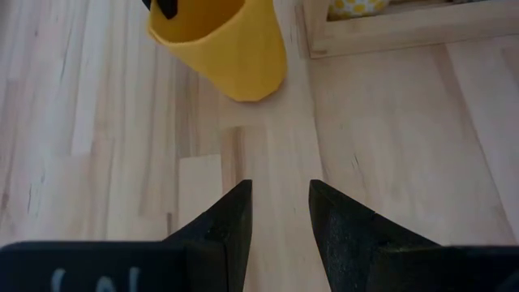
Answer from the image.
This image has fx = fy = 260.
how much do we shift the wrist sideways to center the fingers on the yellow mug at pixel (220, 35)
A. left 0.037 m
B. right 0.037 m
A
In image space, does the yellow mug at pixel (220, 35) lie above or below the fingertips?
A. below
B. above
B
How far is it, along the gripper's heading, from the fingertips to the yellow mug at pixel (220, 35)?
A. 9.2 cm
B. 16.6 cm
A
